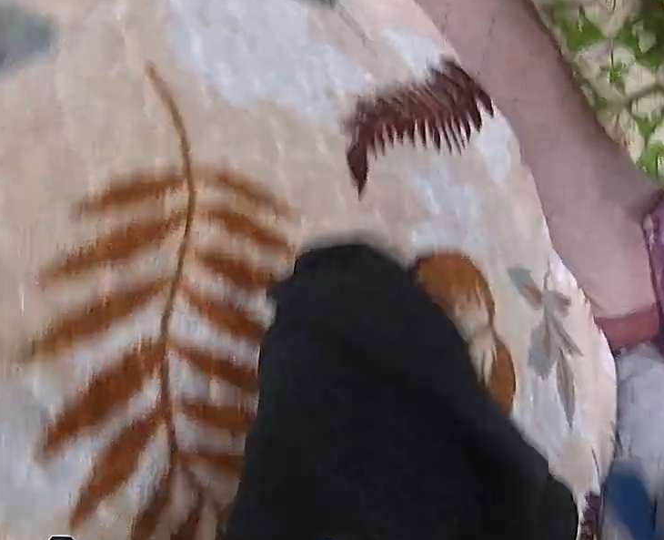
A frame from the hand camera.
the spot at pixel column 4, row 483 depth from viewpoint:
110 mm
the spot at pixel column 133, row 386 depth from viewpoint:
149 mm
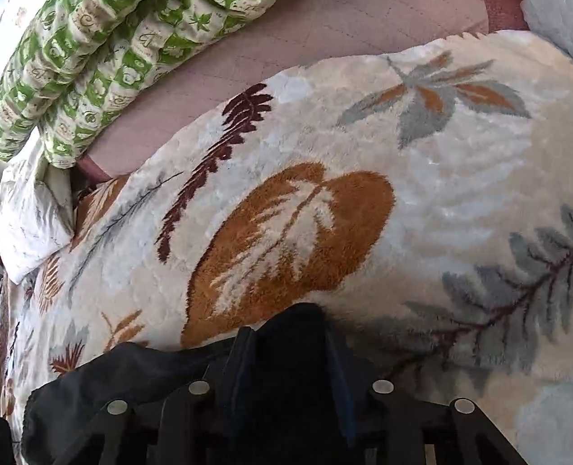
the spot at pixel column 405, row 166 depth from viewpoint:
163 mm
the spot at pixel column 158, row 169 depth from viewpoint:
340 mm
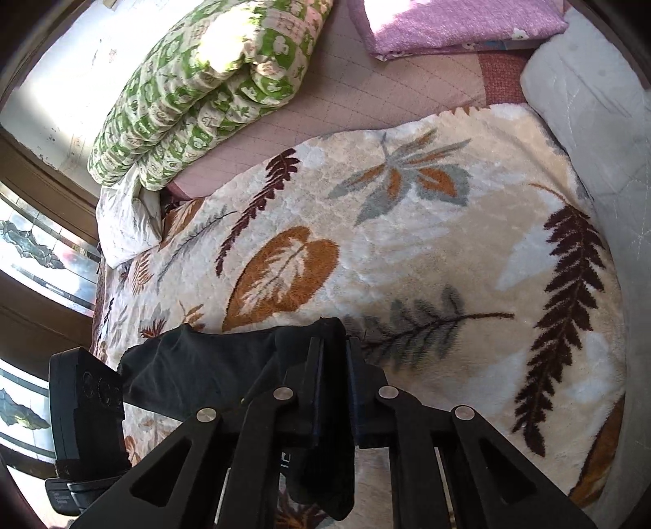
the spot at pixel column 251, row 255 depth from viewpoint:
312 mm
the spot at pixel column 408, row 191 depth from viewpoint:
237 mm
